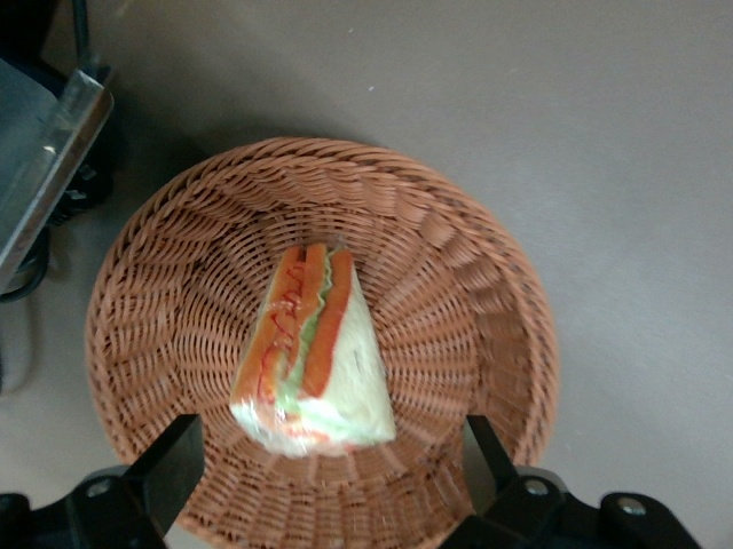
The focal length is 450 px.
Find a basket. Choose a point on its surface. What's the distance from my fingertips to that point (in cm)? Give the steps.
Where the fingertips would meet: at (336, 422), depth ~ 16.3 cm
Basket: at (481, 297), depth ~ 28.5 cm
Ahead = object depth - fingertip depth = 28.5 - 16.3 = 12.2 cm
Right of the fingertips ~ 8.4 cm
Down from the fingertips ~ -4.1 cm
Straight-line distance = sqrt(ahead**2 + right**2 + down**2) = sqrt(12.2**2 + 8.4**2 + (-4.1)**2) = 15.4 cm
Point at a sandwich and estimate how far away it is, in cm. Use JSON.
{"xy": [315, 353], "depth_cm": 20.9}
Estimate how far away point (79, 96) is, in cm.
21.2
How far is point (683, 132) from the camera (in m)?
0.277
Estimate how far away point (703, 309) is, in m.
0.303
